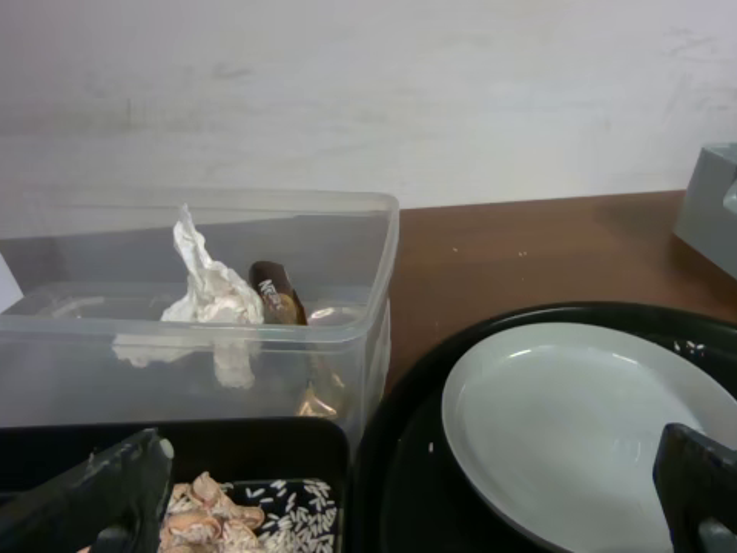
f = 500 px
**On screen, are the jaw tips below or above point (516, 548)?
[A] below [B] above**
[B] above

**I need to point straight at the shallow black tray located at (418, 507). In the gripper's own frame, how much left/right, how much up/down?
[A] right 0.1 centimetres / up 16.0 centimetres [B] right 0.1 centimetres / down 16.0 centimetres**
[B] right 0.1 centimetres / down 16.0 centimetres

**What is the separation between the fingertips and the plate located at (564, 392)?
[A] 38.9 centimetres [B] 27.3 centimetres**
[B] 27.3 centimetres

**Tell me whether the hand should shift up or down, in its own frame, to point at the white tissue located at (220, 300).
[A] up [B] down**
[B] down

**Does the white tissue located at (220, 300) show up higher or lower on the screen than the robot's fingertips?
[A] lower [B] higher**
[B] higher

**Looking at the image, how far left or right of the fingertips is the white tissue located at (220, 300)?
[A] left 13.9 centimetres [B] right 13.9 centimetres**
[A] left 13.9 centimetres

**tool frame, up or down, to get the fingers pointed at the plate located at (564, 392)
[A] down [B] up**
[A] down

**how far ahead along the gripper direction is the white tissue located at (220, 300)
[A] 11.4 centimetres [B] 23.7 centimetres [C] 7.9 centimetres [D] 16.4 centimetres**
[B] 23.7 centimetres

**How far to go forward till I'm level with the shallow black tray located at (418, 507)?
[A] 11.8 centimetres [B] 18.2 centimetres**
[A] 11.8 centimetres

